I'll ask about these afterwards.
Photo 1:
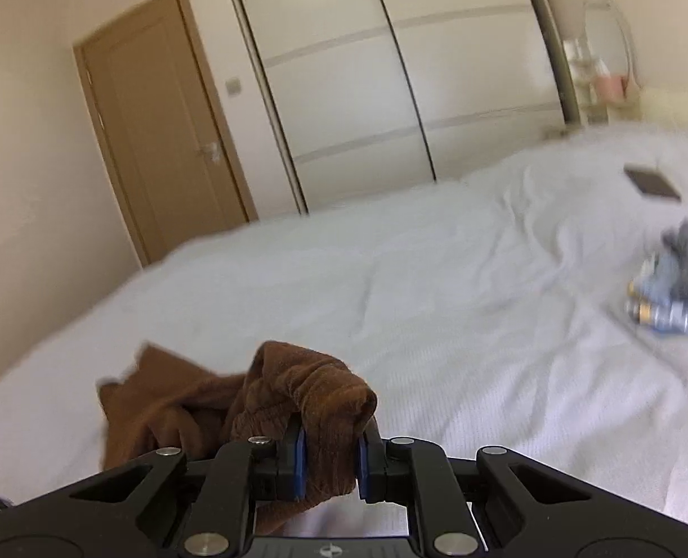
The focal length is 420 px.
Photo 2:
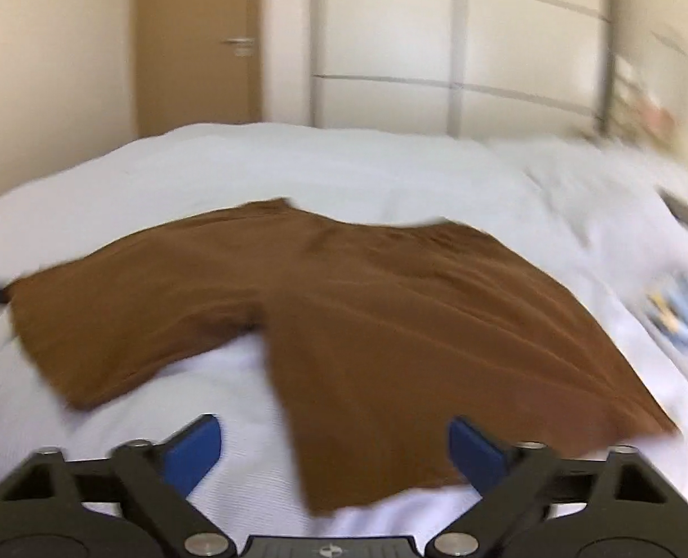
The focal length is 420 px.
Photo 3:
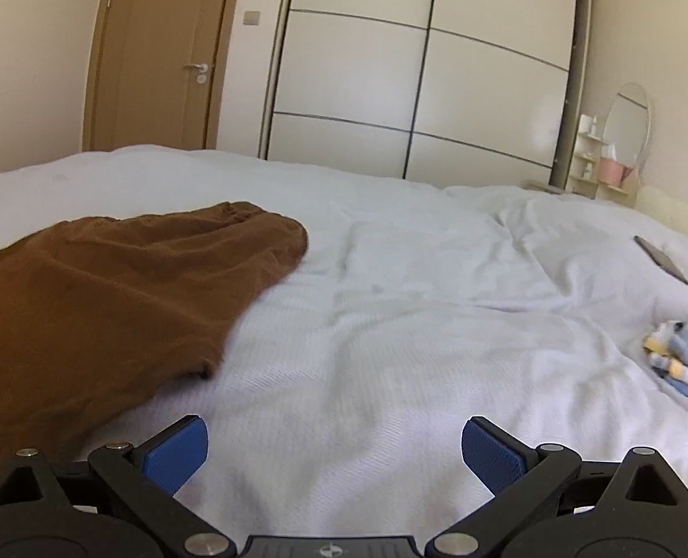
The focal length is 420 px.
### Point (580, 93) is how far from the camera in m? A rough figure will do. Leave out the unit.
2.0

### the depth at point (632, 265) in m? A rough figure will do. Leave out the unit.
0.5

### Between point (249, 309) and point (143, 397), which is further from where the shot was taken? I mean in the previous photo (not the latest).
point (249, 309)

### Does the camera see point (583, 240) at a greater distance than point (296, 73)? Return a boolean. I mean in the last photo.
false

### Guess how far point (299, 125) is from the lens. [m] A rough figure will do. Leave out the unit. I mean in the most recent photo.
2.2

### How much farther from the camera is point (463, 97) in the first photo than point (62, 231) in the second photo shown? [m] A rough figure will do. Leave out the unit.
1.6

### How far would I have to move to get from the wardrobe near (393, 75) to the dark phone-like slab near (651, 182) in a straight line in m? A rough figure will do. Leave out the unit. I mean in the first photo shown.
1.9

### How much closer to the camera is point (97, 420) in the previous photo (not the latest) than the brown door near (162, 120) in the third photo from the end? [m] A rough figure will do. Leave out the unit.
2.1

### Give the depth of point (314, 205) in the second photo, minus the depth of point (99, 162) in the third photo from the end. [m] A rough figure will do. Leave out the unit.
-1.7

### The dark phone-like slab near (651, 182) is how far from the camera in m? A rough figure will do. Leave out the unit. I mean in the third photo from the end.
0.5

